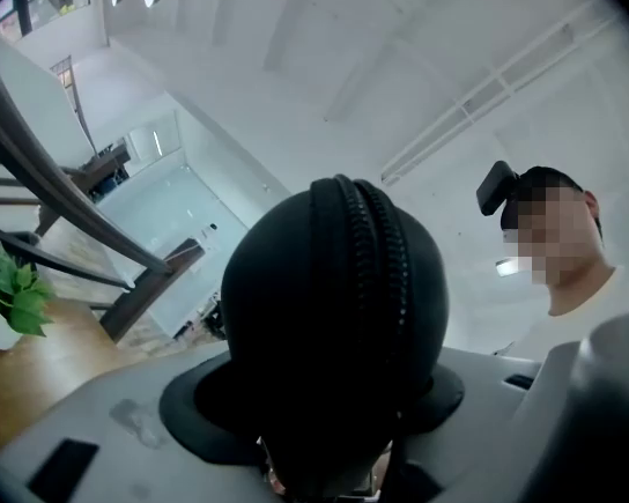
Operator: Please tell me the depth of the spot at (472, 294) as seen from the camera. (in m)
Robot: roughly 2.22 m
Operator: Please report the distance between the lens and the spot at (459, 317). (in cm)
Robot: roughly 253 cm
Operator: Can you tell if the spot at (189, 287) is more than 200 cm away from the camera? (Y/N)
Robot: Y
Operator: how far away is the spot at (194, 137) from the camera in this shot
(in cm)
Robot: roughly 252 cm
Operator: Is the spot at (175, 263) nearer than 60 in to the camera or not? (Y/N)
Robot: Y
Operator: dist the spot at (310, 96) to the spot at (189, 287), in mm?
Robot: roughly 3415 mm
